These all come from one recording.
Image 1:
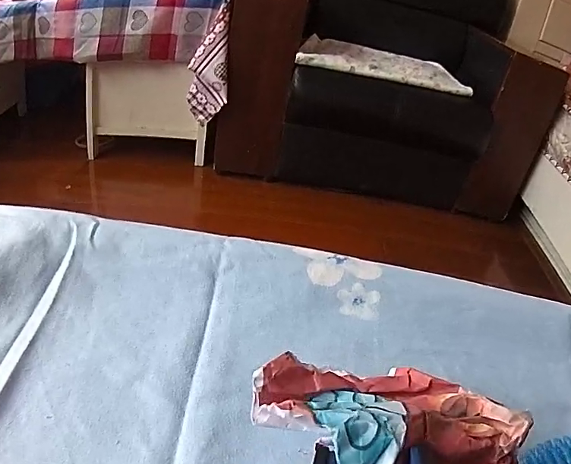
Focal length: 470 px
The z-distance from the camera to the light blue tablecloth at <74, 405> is 17.7 centimeters.
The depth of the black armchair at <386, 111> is 118.1 centimeters.
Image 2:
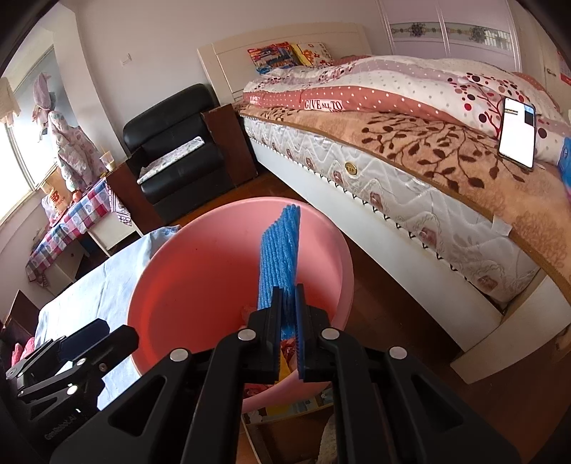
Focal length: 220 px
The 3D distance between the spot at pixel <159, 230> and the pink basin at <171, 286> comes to 12.9 centimeters.
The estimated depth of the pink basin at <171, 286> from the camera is 23.5 centimeters.
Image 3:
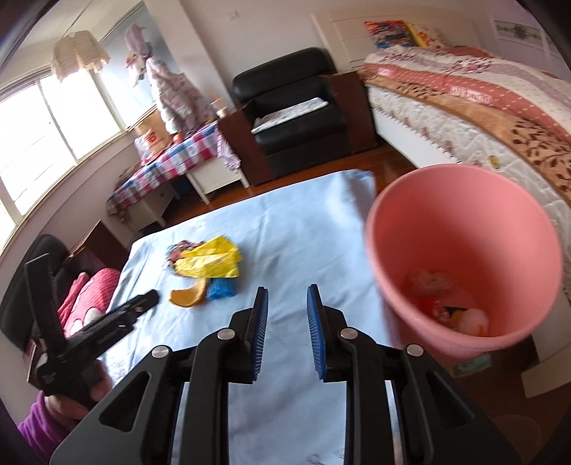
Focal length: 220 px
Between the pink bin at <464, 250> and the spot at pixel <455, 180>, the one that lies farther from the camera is the pink bin at <464, 250>.
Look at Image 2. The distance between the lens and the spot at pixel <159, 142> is 139.5 centimeters.
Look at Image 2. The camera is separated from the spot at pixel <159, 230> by 31.8 centimeters.
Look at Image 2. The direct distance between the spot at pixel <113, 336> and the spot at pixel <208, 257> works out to 18.1 centimeters.
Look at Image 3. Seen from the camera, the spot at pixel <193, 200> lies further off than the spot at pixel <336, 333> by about 176.7 centimeters.
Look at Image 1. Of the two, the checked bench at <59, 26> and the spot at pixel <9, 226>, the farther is the checked bench at <59, 26>.
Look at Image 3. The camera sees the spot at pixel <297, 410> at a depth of 13.9 centimeters.
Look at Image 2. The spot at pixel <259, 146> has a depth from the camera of 118.6 centimeters.
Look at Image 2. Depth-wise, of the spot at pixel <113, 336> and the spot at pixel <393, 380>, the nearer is the spot at pixel <393, 380>.
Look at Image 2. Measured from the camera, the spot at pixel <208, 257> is 27.1 centimeters away.
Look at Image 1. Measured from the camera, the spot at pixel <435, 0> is 148.8 centimeters away.
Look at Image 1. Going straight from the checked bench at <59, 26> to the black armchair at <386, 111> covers 94.6 centimeters.
